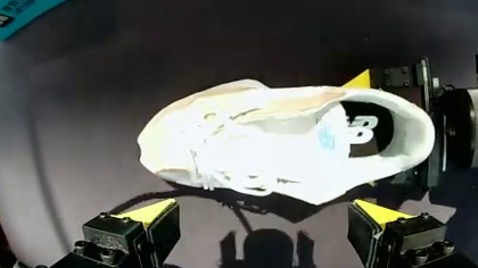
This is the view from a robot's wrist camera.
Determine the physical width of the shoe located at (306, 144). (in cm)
8.4 cm
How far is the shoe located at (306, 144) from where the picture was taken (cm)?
18.6 cm
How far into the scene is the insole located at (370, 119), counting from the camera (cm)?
23.1 cm
